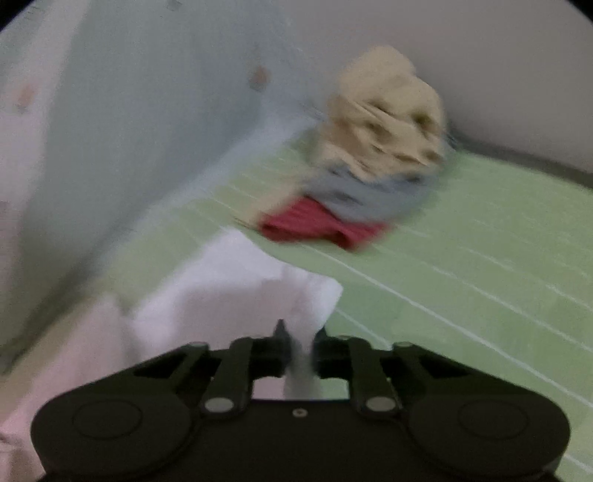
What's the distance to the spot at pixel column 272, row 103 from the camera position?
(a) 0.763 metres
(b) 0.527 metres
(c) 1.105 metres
b
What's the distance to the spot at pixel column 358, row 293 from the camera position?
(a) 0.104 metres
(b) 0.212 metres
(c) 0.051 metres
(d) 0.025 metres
b
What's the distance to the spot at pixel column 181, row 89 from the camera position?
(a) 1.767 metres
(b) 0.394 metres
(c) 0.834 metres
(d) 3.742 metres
b
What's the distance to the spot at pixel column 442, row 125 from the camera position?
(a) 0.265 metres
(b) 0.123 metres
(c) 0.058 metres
a
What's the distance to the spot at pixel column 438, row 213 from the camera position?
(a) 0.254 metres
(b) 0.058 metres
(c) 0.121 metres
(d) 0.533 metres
a
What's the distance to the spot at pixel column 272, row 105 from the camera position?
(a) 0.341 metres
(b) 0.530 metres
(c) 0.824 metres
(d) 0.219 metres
b
